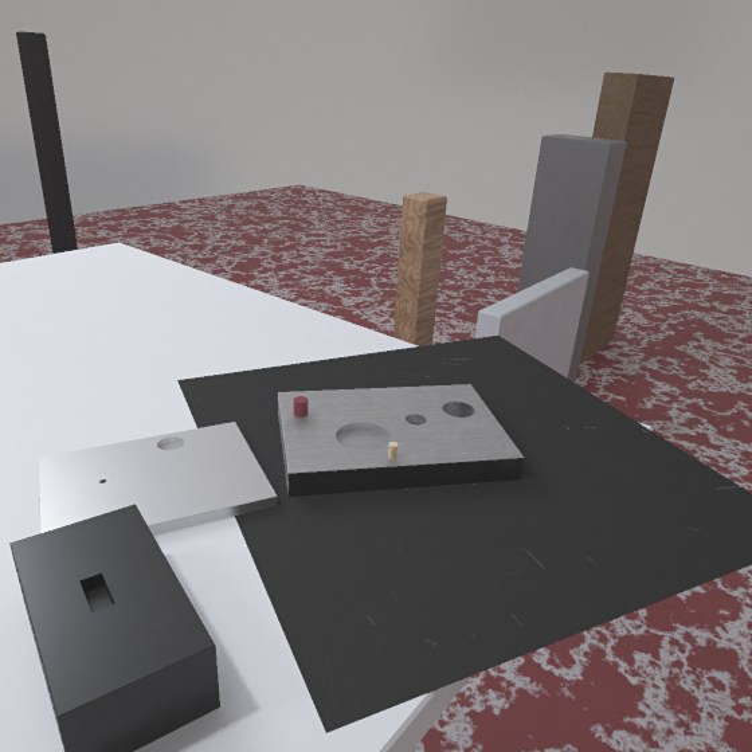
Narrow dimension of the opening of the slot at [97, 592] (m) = 0.010
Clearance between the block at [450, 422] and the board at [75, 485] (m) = 0.010
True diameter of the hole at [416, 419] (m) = 0.017
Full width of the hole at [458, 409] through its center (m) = 0.027
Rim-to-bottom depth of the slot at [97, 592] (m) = 0.008
